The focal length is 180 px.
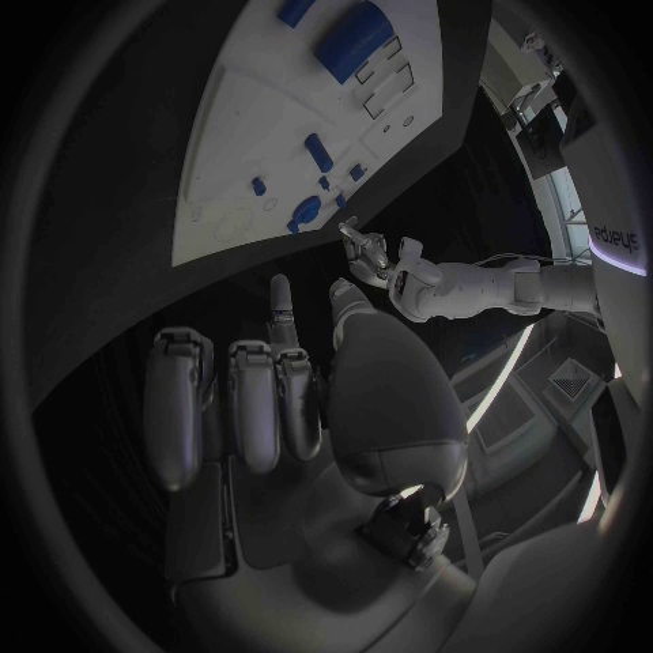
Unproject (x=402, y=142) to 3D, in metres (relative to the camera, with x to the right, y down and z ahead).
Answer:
(0.171, -0.310, 0.291)

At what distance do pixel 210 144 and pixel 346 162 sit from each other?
24.5cm

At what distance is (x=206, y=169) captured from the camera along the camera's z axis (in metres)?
0.12

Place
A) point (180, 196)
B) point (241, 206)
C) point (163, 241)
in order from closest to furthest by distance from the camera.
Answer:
point (180, 196)
point (163, 241)
point (241, 206)

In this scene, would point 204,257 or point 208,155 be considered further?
point 204,257

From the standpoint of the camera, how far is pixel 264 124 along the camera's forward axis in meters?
0.12

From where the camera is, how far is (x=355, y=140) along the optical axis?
230 millimetres

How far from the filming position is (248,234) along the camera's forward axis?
309mm

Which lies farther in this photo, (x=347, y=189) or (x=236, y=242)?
(x=347, y=189)

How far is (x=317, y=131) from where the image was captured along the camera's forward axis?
0.17 m

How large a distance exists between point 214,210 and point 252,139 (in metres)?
0.10

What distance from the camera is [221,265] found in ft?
1.14

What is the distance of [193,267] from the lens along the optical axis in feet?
0.90

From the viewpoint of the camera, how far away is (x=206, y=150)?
0.355 feet

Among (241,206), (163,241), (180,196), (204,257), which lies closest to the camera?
(180,196)

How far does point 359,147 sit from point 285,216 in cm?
17.7

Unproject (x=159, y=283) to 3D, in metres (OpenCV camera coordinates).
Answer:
(-0.261, -0.055, 0.229)

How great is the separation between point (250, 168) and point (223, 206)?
65 millimetres

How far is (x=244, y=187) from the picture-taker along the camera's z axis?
179 millimetres

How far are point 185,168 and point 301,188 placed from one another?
0.642 feet

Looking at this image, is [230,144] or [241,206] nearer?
[230,144]

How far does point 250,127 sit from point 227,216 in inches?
5.08

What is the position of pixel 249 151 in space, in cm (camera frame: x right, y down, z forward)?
(-6.9, -13.6, 14.1)
